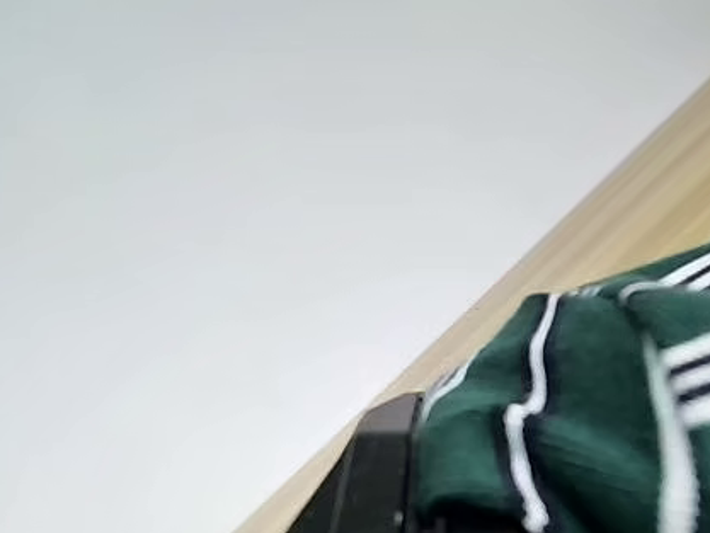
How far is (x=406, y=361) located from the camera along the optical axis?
657mm

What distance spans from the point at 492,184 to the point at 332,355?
29.3 centimetres

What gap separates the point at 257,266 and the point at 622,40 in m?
0.507

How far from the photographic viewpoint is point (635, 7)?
0.612 m

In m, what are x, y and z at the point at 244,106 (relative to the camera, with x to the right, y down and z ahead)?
(-0.120, -0.175, 0.629)

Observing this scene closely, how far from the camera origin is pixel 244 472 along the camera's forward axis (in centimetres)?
67.3

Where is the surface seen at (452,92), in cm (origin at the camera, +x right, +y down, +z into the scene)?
(11.5, -20.0, 62.8)

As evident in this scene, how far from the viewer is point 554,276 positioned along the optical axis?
517 millimetres

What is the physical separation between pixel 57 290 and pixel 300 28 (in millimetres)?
409

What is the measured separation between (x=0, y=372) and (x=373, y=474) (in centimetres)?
74.0

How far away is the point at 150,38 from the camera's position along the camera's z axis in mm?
617

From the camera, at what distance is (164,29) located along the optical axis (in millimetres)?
616

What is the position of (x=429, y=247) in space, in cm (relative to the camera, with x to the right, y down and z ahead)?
(9.4, -2.3, 64.6)

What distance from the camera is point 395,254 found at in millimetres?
648

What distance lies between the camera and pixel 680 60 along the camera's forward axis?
2.013ft

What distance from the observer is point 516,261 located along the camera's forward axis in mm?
645

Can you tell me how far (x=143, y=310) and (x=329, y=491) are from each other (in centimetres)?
64.6

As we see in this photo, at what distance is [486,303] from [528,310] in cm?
54.3
